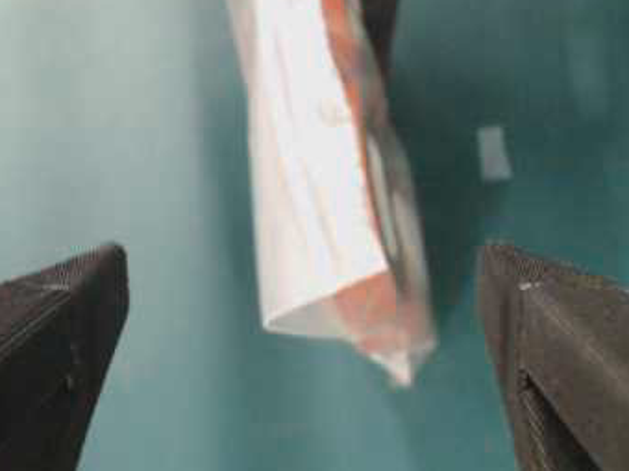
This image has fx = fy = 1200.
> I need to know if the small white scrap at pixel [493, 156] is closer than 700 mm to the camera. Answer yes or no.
Yes.
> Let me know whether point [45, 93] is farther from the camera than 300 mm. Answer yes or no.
Yes.
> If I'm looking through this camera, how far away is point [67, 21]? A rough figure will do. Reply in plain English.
Looks like 431 mm.
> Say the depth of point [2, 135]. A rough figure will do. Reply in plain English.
Looks like 423 mm.
